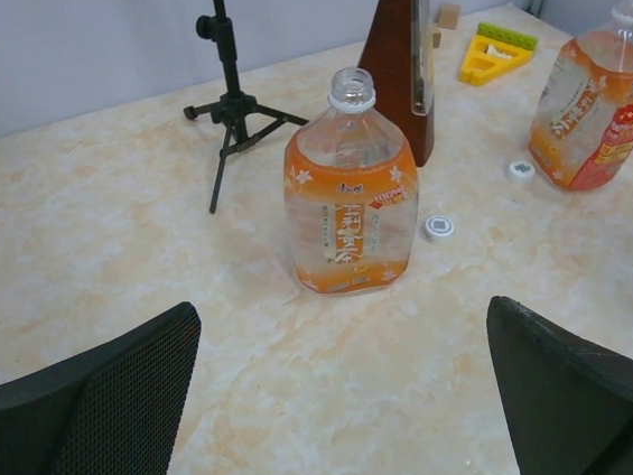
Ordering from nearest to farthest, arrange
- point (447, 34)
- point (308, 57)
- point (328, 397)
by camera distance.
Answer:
point (328, 397) → point (308, 57) → point (447, 34)

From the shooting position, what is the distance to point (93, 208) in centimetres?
52.5

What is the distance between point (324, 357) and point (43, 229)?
0.324m

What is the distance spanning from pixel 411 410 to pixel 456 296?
0.393 ft

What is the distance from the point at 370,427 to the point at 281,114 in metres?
0.359

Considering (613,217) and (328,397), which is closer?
(328,397)

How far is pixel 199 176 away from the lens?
55.8 centimetres

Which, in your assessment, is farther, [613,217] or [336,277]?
[613,217]

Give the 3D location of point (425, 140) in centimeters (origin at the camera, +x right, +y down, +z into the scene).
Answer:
(12.2, -10.8, 53.9)

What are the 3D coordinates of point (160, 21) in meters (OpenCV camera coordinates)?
(-0.195, -0.271, 0.621)

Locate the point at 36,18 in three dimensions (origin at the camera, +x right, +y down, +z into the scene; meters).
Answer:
(-0.311, -0.243, 0.556)

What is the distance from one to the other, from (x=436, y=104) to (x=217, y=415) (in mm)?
485

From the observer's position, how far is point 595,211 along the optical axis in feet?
1.663

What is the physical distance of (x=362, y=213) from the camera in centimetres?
36.0

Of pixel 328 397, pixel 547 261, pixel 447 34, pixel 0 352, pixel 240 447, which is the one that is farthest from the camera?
pixel 447 34

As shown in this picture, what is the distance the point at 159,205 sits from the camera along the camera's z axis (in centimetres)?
52.6

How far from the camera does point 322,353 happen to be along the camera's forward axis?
1.316 feet

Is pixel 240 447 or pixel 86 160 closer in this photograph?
pixel 240 447

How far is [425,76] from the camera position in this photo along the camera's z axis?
50.6cm

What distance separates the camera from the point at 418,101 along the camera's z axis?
51.6 centimetres

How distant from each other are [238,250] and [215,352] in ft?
0.367

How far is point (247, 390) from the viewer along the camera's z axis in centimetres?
38.2

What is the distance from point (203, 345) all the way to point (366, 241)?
0.534ft
